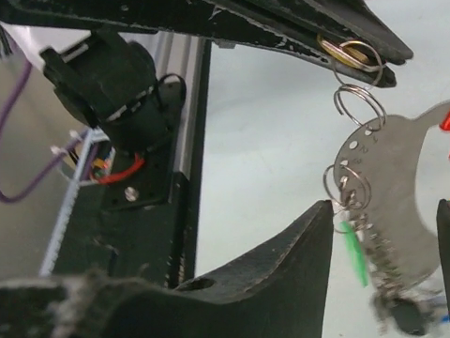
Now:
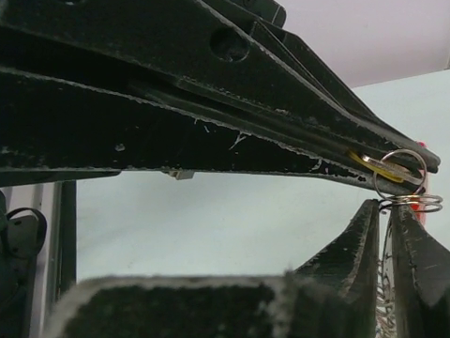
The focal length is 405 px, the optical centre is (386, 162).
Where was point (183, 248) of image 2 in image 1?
[282, 121]
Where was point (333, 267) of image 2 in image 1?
on the gripper
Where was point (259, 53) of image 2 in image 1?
moved
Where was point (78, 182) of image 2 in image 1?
[211, 59]
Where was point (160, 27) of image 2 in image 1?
moved
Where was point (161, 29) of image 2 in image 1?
moved
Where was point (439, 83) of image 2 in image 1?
out of view
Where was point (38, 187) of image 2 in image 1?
[185, 60]
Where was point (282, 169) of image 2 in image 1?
moved
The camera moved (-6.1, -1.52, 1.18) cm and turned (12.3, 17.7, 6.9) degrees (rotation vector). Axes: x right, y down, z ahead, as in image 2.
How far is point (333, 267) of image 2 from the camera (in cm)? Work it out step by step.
Same point in image 1: it moves with the camera, so can't triangulate
Depth: about 8.4 cm
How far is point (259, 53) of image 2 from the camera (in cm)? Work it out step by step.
Same point in image 1: it moved, so can't triangulate
Depth: about 10.1 cm
